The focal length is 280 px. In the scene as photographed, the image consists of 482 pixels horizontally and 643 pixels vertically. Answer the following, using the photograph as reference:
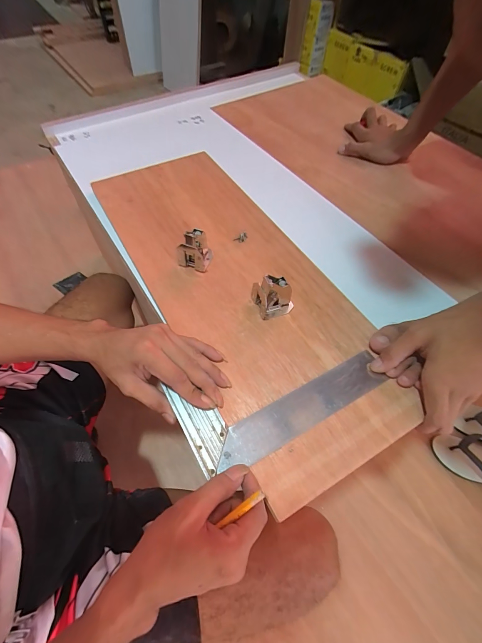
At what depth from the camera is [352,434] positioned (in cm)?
30.8

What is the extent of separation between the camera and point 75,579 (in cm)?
29.6

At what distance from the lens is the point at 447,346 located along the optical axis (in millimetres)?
319

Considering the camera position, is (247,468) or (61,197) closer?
(247,468)

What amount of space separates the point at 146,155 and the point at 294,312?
666 mm

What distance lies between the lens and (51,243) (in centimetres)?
101.9

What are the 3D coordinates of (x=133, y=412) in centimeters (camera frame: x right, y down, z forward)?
(-27.8, 23.8, 70.1)

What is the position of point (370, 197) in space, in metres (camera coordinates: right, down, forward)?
(0.258, -0.242, 0.612)

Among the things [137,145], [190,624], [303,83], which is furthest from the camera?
[303,83]

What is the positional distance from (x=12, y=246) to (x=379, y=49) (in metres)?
1.656

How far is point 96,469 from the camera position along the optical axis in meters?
0.386

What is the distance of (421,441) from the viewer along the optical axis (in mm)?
701

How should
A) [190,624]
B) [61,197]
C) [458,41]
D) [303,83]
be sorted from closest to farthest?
[190,624] < [458,41] < [303,83] < [61,197]

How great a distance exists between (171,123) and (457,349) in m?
0.792

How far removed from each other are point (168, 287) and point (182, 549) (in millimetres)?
315

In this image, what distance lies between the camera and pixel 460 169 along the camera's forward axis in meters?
0.686

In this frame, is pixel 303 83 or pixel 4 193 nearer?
pixel 303 83

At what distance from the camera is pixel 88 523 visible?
32.3 centimetres

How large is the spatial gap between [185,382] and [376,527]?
59.8 cm

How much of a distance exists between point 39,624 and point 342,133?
1.019 meters

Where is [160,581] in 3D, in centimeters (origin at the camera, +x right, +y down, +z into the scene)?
(-6.3, 20.3, 20.0)

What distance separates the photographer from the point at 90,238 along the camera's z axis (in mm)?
979

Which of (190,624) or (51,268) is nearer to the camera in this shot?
(190,624)
